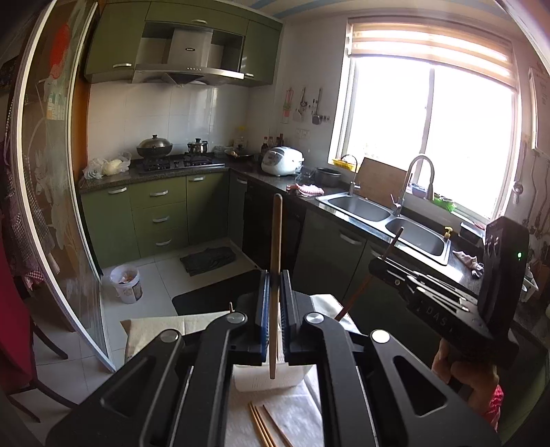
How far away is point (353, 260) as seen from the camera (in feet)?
3.332

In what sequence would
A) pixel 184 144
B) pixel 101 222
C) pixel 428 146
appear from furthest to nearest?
pixel 184 144, pixel 101 222, pixel 428 146

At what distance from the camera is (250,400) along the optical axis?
31.8cm

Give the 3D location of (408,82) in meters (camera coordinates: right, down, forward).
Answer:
(0.997, -1.058, 1.049)

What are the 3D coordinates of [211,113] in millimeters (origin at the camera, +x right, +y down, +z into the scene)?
(-650, -1166, 1932)

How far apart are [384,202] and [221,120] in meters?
1.798

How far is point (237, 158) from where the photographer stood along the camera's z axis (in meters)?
1.877

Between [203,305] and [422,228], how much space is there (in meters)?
1.534

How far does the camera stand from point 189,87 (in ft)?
5.416

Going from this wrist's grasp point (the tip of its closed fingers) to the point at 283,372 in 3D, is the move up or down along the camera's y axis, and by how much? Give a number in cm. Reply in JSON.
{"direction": "down", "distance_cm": 21.5}

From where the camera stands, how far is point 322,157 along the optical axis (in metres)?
1.694

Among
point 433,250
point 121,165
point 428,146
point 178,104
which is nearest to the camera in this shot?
point 433,250

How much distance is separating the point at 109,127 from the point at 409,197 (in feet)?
8.180

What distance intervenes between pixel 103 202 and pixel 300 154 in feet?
5.224

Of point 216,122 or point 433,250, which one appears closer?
point 433,250

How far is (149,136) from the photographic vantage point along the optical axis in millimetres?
1622

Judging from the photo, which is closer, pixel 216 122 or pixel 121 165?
pixel 121 165

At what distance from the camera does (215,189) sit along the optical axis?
1765mm

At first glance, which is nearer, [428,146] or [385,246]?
[385,246]

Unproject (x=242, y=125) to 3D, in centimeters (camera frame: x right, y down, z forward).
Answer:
(-35.7, -114.3, 222.3)

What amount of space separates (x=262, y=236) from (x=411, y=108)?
1.511 meters

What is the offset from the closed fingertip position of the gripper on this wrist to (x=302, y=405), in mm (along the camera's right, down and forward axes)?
(60, 334, 184)

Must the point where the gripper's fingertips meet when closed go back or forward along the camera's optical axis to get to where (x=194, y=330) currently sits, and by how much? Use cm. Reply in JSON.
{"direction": "forward", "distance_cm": 32.7}

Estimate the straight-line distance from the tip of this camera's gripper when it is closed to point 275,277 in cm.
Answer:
0.7

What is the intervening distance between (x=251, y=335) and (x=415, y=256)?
92.2 centimetres

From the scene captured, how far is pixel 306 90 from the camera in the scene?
1.619 metres

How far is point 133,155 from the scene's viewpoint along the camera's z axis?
160.3 cm
